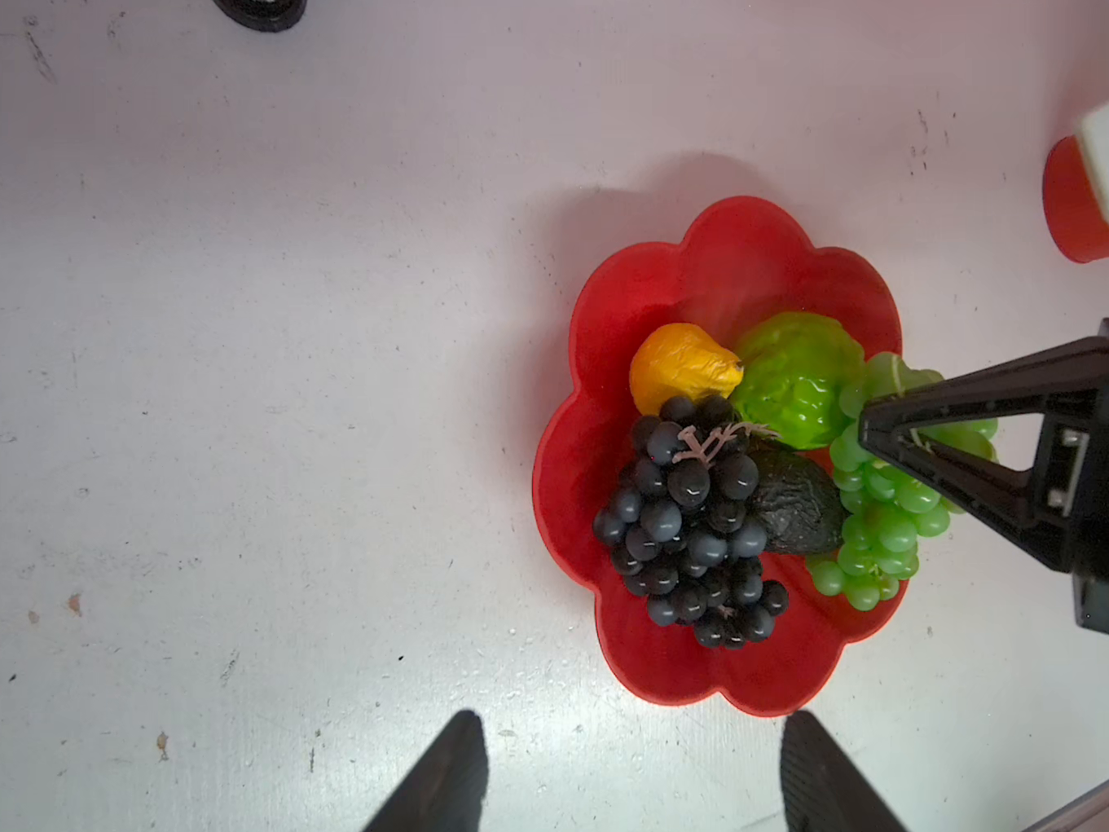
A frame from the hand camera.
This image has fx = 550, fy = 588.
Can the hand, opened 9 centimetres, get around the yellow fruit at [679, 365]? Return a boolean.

true

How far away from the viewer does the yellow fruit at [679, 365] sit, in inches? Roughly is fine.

11 inches

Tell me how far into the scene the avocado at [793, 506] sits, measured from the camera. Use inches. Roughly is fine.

11 inches

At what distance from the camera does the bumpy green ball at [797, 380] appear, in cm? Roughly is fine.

28 centimetres

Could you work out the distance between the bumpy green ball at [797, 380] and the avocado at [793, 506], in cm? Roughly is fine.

6 centimetres

